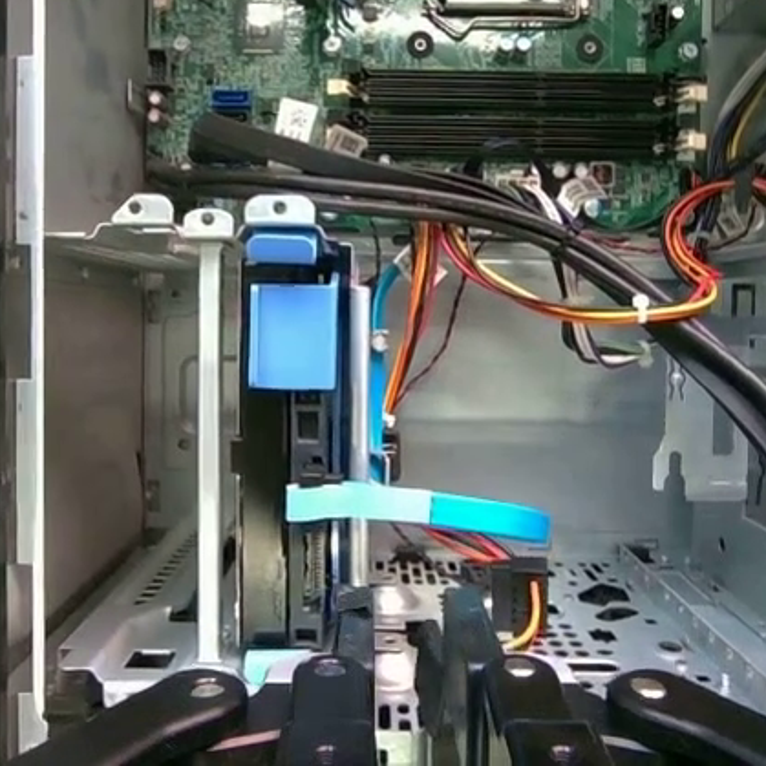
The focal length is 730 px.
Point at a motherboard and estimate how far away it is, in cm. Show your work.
Position in the image: (430, 26)
Edge pixels: (149, 50), (701, 59)
Size in the image = √((701 - 149)² + (59 - 50)²) = 552 px
Actual size ≈ 24.2 cm
Distance = focal length · actual size / size in the image = 730 · 24.2 / 552 = 32.0 cm
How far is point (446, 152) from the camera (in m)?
0.312
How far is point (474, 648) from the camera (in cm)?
12.1
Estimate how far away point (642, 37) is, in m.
0.318
